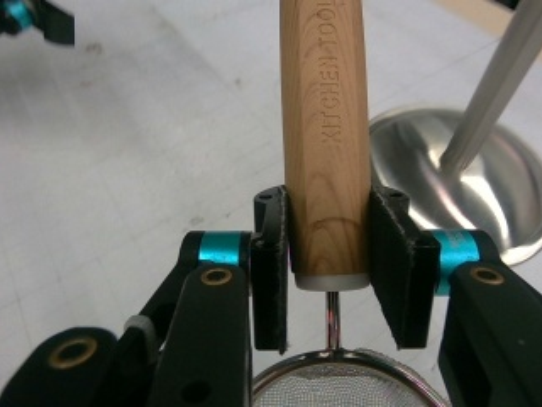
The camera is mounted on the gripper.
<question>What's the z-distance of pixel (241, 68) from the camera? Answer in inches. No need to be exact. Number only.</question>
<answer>13</answer>
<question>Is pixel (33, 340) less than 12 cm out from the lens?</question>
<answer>Nope.</answer>
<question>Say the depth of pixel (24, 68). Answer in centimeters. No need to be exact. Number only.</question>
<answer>36</answer>
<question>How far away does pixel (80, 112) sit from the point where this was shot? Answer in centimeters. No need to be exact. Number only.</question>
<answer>32</answer>
